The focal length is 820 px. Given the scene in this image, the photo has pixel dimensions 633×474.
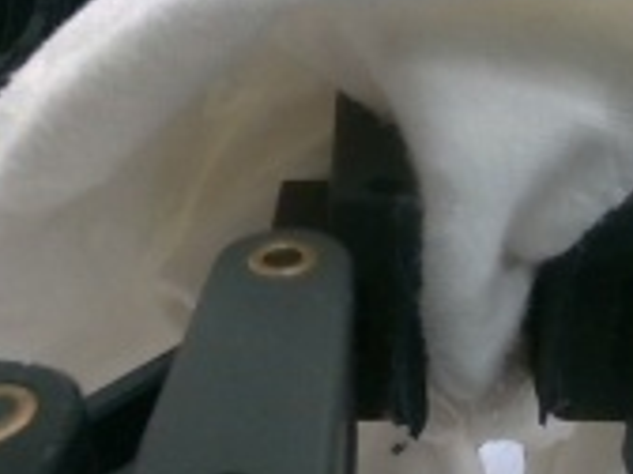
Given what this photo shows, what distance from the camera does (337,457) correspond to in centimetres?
5.9

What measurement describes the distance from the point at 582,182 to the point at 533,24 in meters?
0.018

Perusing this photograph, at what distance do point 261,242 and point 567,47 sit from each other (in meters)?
0.038

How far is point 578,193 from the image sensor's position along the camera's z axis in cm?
8.6

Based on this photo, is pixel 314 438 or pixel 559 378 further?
pixel 559 378

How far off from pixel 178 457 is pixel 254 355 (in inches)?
0.47

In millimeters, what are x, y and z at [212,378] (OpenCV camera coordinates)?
(-8, 11, 66)

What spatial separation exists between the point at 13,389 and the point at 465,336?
4.7 cm

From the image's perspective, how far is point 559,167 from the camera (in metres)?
0.086

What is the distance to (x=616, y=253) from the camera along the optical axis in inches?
3.34

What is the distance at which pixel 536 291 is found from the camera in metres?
0.091

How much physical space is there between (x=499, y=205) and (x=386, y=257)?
0.044ft

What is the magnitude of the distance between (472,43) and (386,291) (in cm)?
2.8

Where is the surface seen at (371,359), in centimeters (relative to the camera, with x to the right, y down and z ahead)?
(0.6, 1.3, 9.0)

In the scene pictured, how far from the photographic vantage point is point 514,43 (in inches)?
3.31

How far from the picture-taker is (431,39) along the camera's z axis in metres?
0.085

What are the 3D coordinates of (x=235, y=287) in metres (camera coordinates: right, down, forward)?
(-0.007, 0.005, 0.077)

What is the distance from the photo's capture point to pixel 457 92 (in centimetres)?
8.5

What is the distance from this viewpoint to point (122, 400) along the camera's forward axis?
0.254 feet
